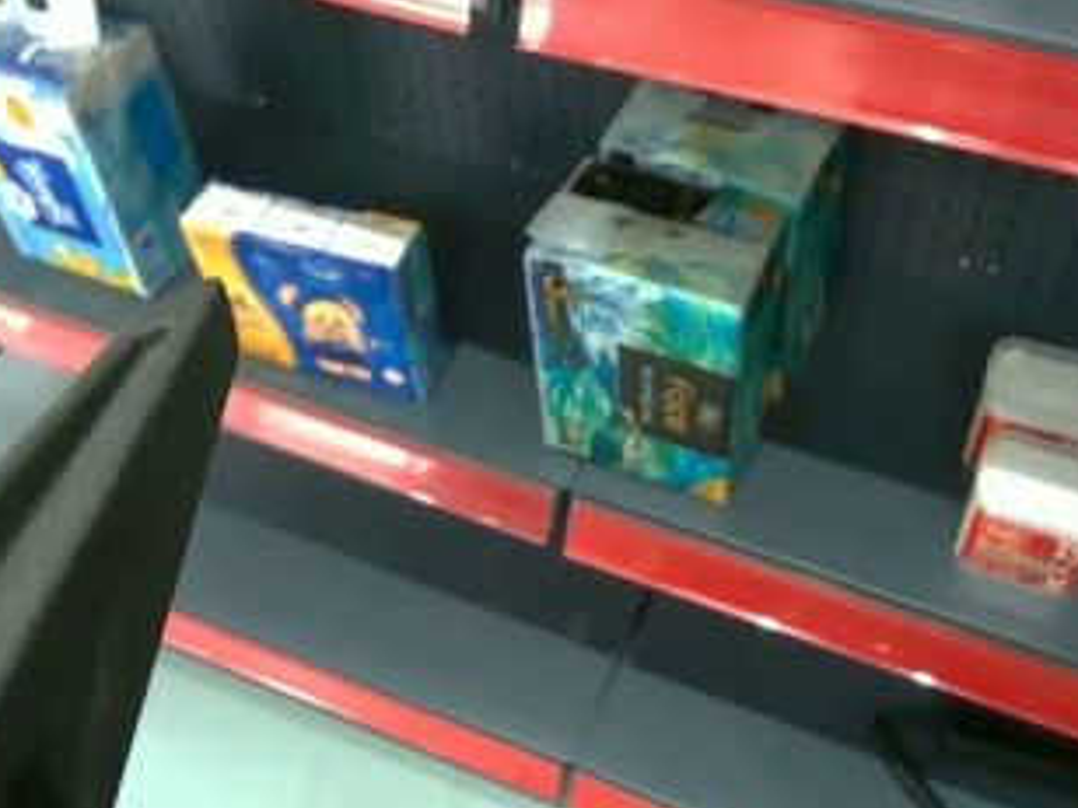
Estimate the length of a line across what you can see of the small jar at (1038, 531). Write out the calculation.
Actual span: about 8.9 cm
Edge pixels: (1023, 586), (1063, 445)
Apparent span = sqrt((1063 - 1023)^2 + (586 - 445)^2) = 147 px
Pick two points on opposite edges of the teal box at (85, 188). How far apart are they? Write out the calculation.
Actual span: about 17.7 cm
Edge pixels: (31, 33), (119, 284)
Apparent span = sqrt((119 - 31)^2 + (284 - 33)^2) = 266 px
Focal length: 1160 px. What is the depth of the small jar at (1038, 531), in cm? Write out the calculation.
Depth = focal length * actual span / apparent span = 1160 * 8.9 / 147 = 70.2 cm
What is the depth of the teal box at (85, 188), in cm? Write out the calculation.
Depth = focal length * actual span / apparent span = 1160 * 17.7 / 266 = 77.2 cm
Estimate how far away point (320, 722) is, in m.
1.128
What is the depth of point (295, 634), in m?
1.017
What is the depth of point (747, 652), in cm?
103.8
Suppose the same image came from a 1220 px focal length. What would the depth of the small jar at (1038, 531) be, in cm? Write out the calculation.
Depth = focal length * actual span / apparent span = 1220 * 8.9 / 147 = 73.9 cm
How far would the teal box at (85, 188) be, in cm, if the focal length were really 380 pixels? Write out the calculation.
Depth = focal length * actual span / apparent span = 380 * 17.7 / 266 = 25.3 cm
